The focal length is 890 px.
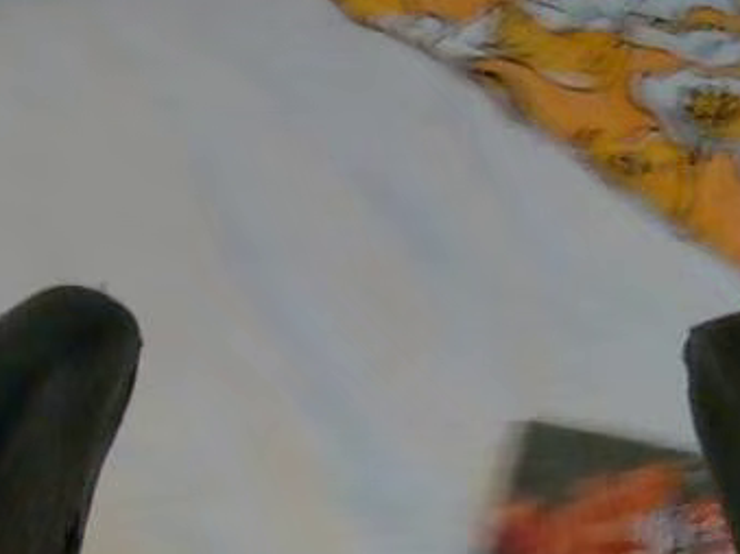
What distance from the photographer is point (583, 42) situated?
32.00 inches

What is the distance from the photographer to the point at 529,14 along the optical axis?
88.2cm

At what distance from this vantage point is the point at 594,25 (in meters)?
0.863

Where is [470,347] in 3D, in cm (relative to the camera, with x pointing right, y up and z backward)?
(5.1, -3.6, -45.7)

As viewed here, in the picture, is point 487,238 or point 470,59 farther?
point 470,59

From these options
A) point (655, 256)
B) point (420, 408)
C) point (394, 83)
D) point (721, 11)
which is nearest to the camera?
point (420, 408)

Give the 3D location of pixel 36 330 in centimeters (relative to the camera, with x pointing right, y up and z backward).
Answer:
(-3.3, -0.5, -8.6)

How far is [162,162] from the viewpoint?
2.004ft

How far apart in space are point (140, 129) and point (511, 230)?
28.7 cm

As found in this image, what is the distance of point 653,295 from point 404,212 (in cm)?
15.8

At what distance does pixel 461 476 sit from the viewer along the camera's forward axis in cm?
38.3

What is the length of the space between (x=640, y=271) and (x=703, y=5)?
1.769ft

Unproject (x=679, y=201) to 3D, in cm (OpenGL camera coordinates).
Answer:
(19.6, 4.8, -57.1)

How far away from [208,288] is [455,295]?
0.136 m

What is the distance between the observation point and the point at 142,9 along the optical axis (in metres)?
0.889

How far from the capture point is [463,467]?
388 mm

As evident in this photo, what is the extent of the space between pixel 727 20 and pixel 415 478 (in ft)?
2.312

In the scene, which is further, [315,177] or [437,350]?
[315,177]

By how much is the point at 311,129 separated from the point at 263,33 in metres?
0.220

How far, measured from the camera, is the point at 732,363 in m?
0.095

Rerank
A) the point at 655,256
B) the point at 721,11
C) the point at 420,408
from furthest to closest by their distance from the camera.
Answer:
the point at 721,11 > the point at 655,256 > the point at 420,408

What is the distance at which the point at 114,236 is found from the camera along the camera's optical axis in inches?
20.87

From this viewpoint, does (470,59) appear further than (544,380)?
Yes
